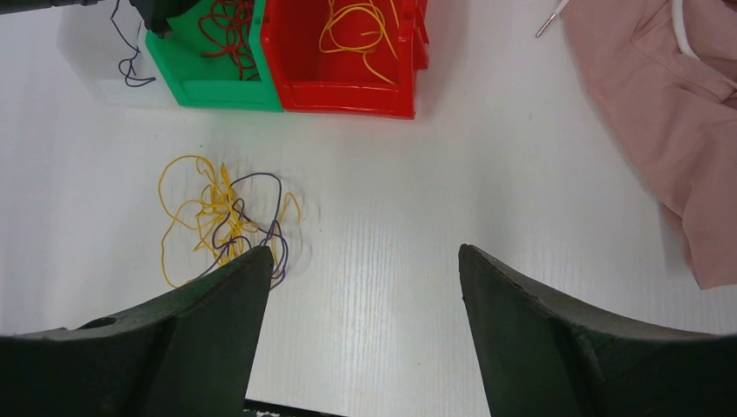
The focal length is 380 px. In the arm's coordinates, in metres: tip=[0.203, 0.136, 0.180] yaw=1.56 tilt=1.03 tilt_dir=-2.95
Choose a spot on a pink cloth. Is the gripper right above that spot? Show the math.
Pink cloth: at (664, 95)
Where the gripper would land: (434, 251)
Gap right in the picture ≈ 0.161 m
Gap up in the picture ≈ 0.104 m
Picture right, in the arm's axes = (cos(yaw), sin(yaw)) = (cos(1.56), sin(1.56)) = (0.011, 1.000)
Picture up, in the arm's axes = (-sin(yaw), cos(yaw)) = (-1.000, 0.011)
Move = gap right × picture right + gap up × picture up = 0.161 × (0.011, 1.000) + 0.104 × (-1.000, 0.011) = (-0.102, 0.162) m
New position = tip + move = (0.203, 0.136) + (-0.102, 0.162) = (0.101, 0.298) m
Length of the move = √((-0.102)² + 0.162²) = 0.191 m
Lined up (within 0.02 m)? 0.191 ≥ 0.02, so no
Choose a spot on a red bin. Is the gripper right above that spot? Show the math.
Red bin: at (326, 82)
Where the gripper would land: (434, 251)
Gap right in the picture ≈ -0.077 m
Gap up in the picture ≈ 0.138 m
Picture right, in the arm's axes = (cos(yaw), sin(yaw)) = (cos(1.56), sin(1.56)) = (0.011, 1.000)
Picture up, in the arm's axes = (-sin(yaw), cos(yaw)) = (-1.000, 0.011)
Move = gap right × picture right + gap up × picture up = -0.077 × (0.011, 1.000) + 0.138 × (-1.000, 0.011) = (-0.139, -0.075) m
New position = tip + move = (0.203, 0.136) + (-0.139, -0.075) = (0.064, 0.061) m
Length of the move = √((-0.139)² + (-0.075)²) = 0.158 m
Lined up (within 0.02 m)? 0.158 ≥ 0.02, so no
